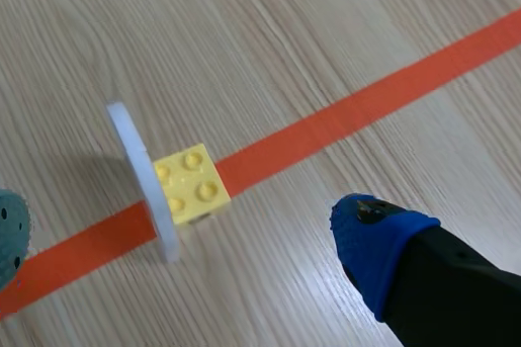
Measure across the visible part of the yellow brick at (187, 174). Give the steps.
Physical size: about 3.3 cm
Endpoints: (179, 152), (203, 214)
Size in pixels = sqrt((203 - 179)^2 + (214 - 152)^2) = 66 px
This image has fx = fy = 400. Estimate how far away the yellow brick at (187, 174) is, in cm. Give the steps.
Depth = focal length * physical size / size in pixels = 400 * 3.3 / 66 = 20.0 cm
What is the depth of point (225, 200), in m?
0.190
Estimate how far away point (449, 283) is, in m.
0.075
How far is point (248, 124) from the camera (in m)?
0.223
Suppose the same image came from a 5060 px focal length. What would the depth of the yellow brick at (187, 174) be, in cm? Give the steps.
Depth = focal length * physical size / size in pixels = 5060 * 3.3 / 66 = 253.0 cm
